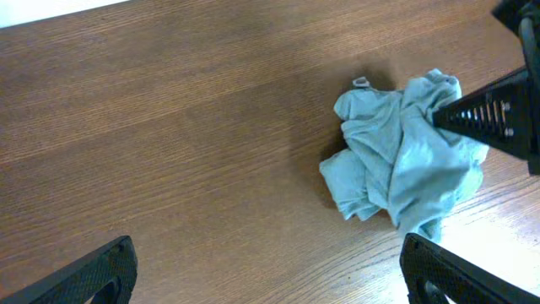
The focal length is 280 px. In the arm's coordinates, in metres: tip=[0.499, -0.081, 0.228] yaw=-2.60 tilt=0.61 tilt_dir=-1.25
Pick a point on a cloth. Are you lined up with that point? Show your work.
Cloth: at (406, 171)
Spot straight below the gripper: (238, 207)
Gap right in the image: about 0.166 m
Gap up in the image: about 0.040 m
Image right, in the arm's axes = (cos(yaw), sin(yaw)) = (cos(-2.60), sin(-2.60)) = (-0.857, -0.516)
Image up, in the arm's axes = (-sin(yaw), cos(yaw)) = (0.516, -0.857)
Move = gap right * image right + gap up * image up = 0.166 * (-0.857, -0.516) + 0.040 * (0.516, -0.857) = (-0.122, -0.120) m
Target = tip + move = (0.499, -0.081) + (-0.122, -0.120) = (0.377, -0.201) m
Distance to move = sqrt((-0.122)^2 + (-0.120)^2) = 0.171 m
Lined up (within 0.02 m)? 0.171 >= 0.02, so no
